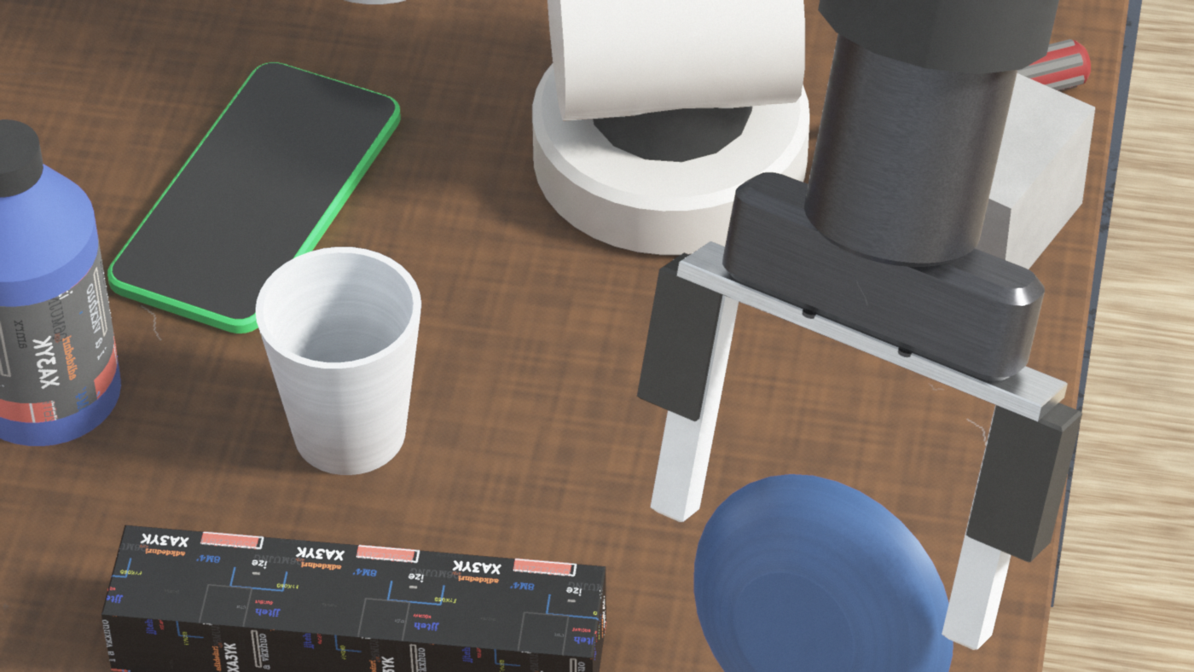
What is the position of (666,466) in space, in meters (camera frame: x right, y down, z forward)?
(0.023, 0.043, 1.156)

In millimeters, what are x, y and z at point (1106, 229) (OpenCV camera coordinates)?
(312, -65, 2148)

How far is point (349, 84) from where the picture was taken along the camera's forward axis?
1575 mm

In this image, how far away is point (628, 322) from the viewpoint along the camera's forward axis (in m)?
1.487

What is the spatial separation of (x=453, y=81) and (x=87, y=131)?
166 mm

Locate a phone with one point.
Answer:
(253, 194)

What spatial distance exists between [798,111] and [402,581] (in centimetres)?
30.7

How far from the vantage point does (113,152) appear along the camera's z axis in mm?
1558

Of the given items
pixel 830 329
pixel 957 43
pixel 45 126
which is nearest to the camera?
pixel 957 43

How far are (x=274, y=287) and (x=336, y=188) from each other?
138mm

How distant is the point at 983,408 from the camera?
57.23 inches

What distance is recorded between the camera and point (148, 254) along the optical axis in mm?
1505

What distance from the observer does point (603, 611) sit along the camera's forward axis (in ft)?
4.458

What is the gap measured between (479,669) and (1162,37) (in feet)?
5.251

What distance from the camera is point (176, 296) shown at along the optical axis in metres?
1.488

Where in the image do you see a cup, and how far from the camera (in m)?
(342, 327), 1.436 m

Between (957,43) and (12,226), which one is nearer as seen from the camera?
(957,43)

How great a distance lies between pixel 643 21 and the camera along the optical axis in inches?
56.56

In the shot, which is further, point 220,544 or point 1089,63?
point 1089,63
